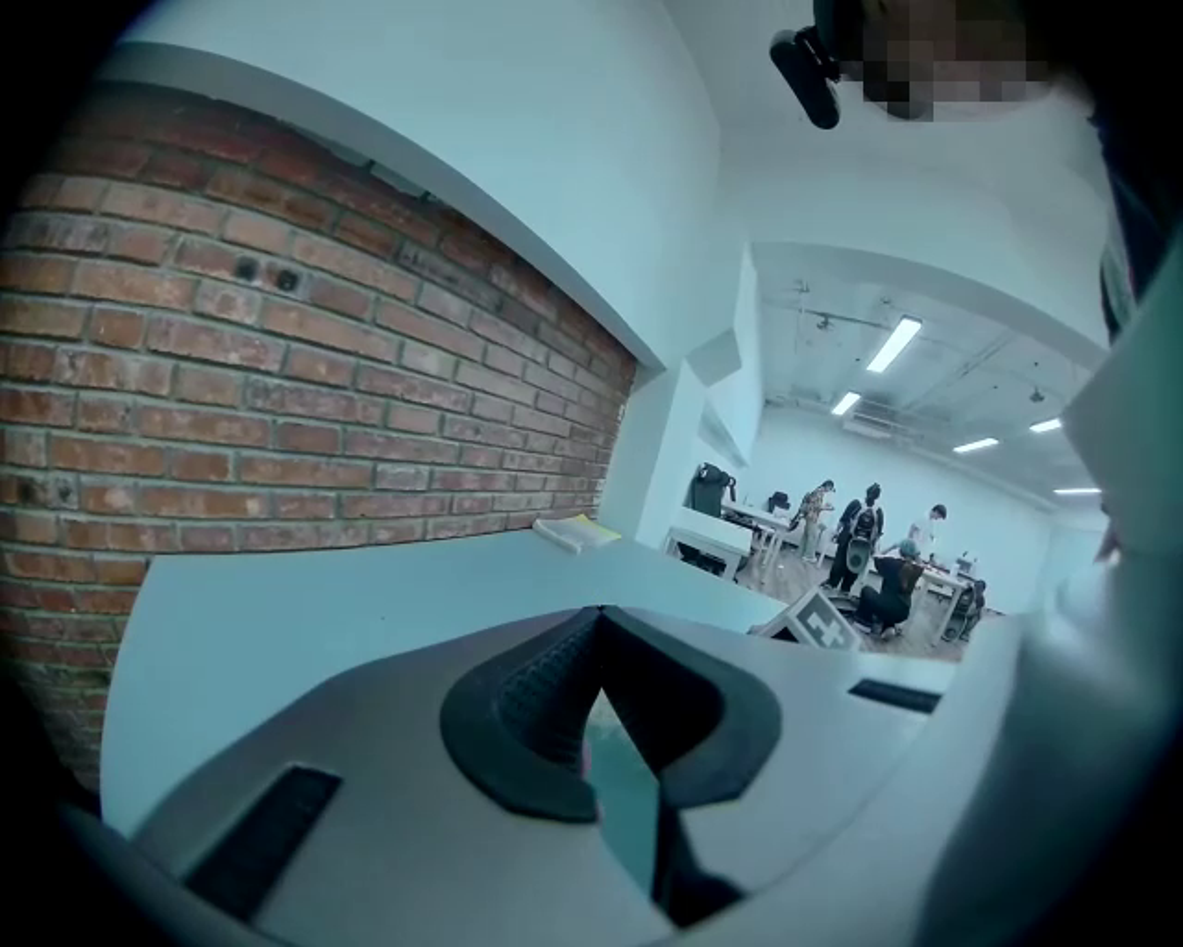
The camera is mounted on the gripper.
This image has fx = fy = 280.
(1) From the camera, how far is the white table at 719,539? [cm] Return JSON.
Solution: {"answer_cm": 135.7}
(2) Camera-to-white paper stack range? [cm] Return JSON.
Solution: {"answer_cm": 86.7}
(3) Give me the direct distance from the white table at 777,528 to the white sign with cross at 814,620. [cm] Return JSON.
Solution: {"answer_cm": 357.6}
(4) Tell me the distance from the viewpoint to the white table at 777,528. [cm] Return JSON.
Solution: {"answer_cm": 303.4}
